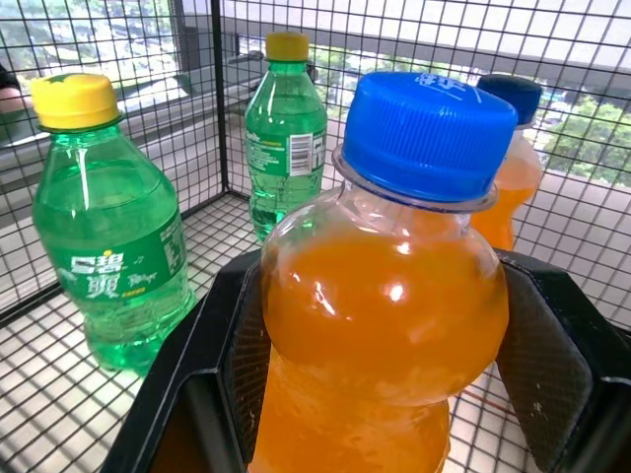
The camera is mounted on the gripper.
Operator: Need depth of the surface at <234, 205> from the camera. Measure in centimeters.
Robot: 43.7 centimeters.
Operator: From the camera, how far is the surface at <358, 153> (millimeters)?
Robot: 68 millimeters.
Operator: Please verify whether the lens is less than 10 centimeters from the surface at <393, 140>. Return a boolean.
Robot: True
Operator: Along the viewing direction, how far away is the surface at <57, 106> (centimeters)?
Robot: 15.0 centimeters.
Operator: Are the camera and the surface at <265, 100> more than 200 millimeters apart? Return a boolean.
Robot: True
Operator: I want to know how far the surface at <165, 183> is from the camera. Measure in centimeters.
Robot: 20.0 centimeters.
